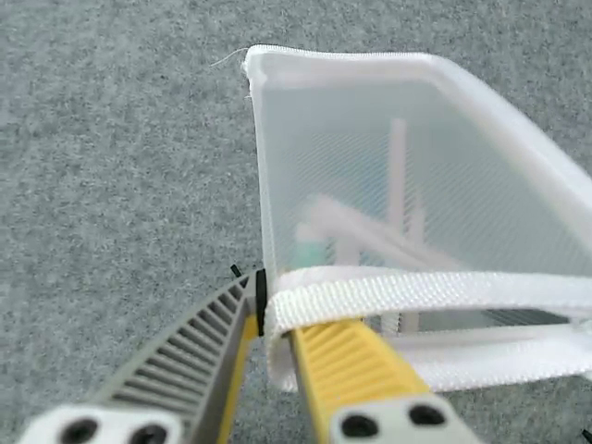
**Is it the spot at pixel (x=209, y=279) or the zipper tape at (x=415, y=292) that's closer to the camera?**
zipper tape at (x=415, y=292)

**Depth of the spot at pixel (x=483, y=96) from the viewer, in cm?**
22.8

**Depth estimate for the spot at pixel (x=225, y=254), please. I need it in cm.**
24.9

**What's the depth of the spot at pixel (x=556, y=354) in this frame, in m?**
0.103

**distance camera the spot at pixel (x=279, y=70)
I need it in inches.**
10.4

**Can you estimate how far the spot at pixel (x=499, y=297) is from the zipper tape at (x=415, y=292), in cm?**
2.1

